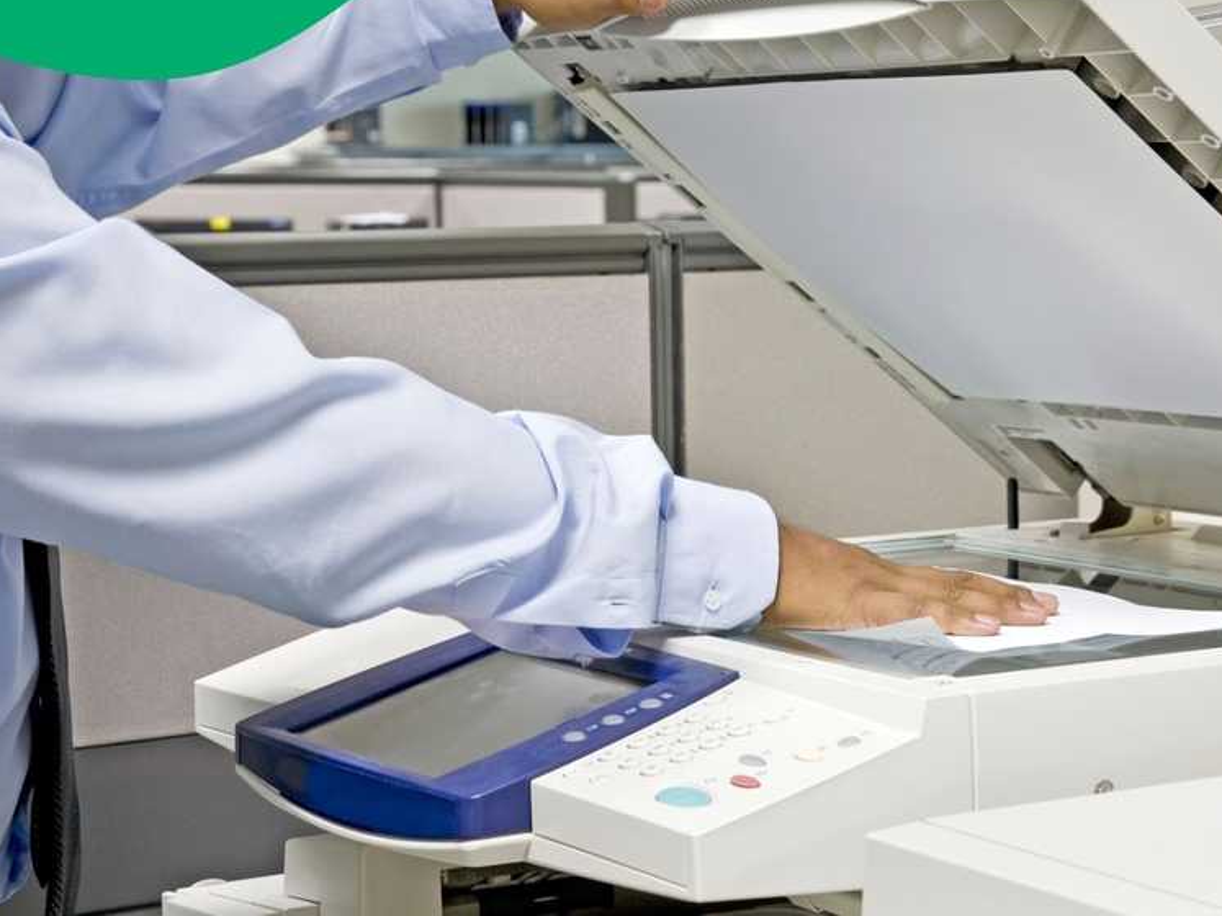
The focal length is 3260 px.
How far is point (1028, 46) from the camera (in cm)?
192.3
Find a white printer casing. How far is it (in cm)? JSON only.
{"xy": [1144, 375], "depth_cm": 225.4}
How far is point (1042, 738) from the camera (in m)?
1.96
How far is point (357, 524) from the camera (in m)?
1.93
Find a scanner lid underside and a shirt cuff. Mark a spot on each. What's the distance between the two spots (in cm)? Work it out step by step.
Scanner lid underside: pixel (1087, 247), depth ~ 208.7 cm
Shirt cuff: pixel (715, 556), depth ~ 208.0 cm
Difference in the image plane ~ 30.9 cm
Depth difference = 208.7 - 208.0 = 0.7 cm
Straight-line distance = sqrt(difference in the image plane**2 + depth difference**2) = sqrt(30.9**2 + 0.7**2) = 30.9 cm
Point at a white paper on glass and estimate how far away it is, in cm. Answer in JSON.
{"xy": [1060, 625], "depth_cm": 217.7}
